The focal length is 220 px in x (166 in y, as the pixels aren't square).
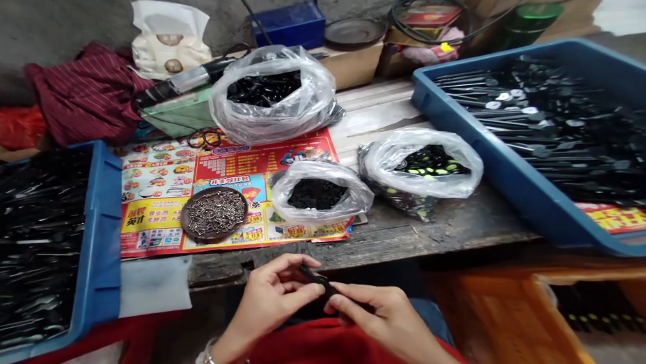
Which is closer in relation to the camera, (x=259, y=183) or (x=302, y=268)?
(x=302, y=268)

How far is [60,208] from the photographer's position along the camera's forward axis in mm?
281

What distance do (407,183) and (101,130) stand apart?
0.554 metres

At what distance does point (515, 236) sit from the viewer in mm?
355

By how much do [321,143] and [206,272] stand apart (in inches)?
14.05

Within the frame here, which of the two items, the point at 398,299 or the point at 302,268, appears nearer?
the point at 398,299

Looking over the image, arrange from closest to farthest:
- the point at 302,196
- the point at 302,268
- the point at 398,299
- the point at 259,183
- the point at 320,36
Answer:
the point at 398,299
the point at 302,268
the point at 302,196
the point at 259,183
the point at 320,36

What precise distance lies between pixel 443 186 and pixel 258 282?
29.1 cm

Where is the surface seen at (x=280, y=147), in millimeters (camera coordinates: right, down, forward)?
(-88, -93, 440)

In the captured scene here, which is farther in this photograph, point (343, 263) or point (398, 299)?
point (343, 263)

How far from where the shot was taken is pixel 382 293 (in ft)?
0.799

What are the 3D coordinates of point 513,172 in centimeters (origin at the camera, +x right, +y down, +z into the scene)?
(24.2, -1.7, 34.3)

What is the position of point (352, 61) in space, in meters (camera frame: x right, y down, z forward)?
(0.057, -0.327, 0.469)

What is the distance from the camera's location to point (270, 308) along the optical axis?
0.214m

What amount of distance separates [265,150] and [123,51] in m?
0.418

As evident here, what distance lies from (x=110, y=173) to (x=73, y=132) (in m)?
0.140

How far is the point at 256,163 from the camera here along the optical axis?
0.419 m

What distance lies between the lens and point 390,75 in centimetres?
54.7

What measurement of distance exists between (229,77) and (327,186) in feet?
0.953

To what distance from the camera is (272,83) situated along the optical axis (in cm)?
34.5

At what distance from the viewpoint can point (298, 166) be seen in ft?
1.130

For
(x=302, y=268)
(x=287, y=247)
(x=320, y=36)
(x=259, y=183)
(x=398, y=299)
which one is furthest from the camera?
(x=320, y=36)

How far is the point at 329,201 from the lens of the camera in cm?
35.3
